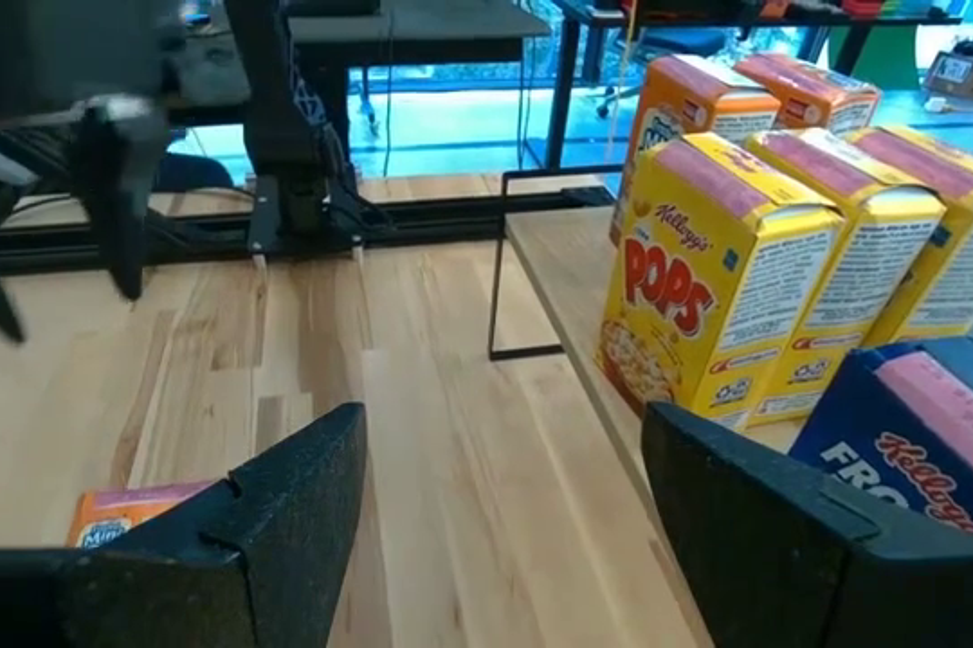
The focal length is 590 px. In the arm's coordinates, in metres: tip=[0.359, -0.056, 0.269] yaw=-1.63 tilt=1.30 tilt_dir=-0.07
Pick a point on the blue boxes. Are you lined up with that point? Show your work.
Blue boxes: at (932, 432)
Spot straight below the gripper: below the picture
Offset right in the picture ≈ 0.096 m
Offset up in the picture ≈ 0.013 m
Picture right, in the arm's axes = (cos(yaw), sin(yaw)) = (cos(-1.63), sin(-1.63)) = (-0.059, -0.998)
Picture up, in the arm's axes = (-sin(yaw), cos(yaw)) = (0.998, -0.059)
Move = offset right × picture right + offset up × picture up = 0.096 × (-0.059, -0.998) + 0.013 × (0.998, -0.059) = (0.007, -0.097) m
Target = tip + move = (0.359, -0.056) + (0.007, -0.097) = (0.366, -0.153) m
Distance to move = √(0.007² + (-0.097)²) = 0.097 m
Lined up (within 0.02 m)? 0.097 ≥ 0.02, so no
